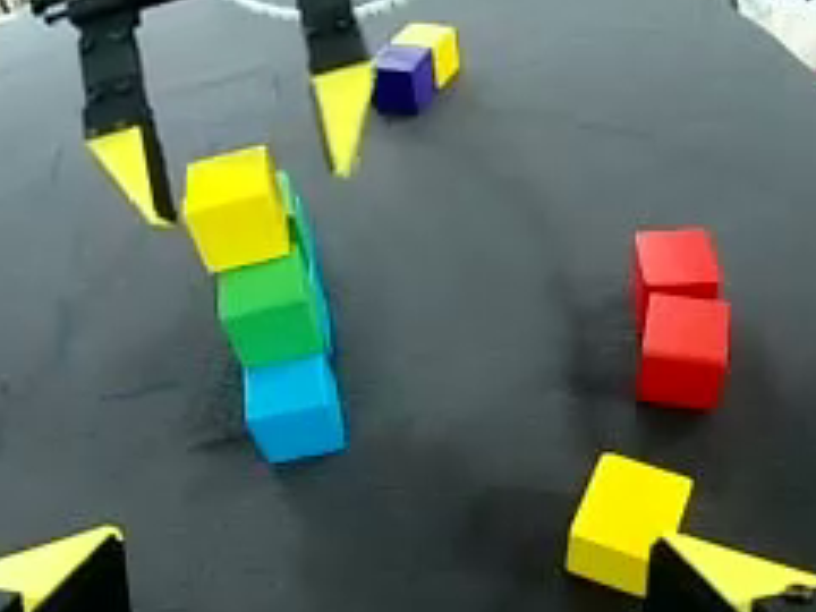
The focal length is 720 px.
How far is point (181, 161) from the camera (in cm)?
42.8
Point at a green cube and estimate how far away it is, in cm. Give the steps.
Position in the image: (263, 300)
Opposite edges: (255, 266), (286, 360)
Size in the image = sqrt((286 - 255)^2 + (360 - 266)^2) = 99 px
Physical size: about 3.5 cm
Distance = focal length * physical size / size in the image = 720 * 3.5 / 99 = 25.5 cm
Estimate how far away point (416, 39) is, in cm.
42.4
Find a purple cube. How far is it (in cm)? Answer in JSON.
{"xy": [406, 86], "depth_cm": 40.5}
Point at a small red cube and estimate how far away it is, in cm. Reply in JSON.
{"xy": [685, 331], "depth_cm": 23.9}
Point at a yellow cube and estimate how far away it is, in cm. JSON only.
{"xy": [634, 504], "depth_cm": 19.7}
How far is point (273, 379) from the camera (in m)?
0.253
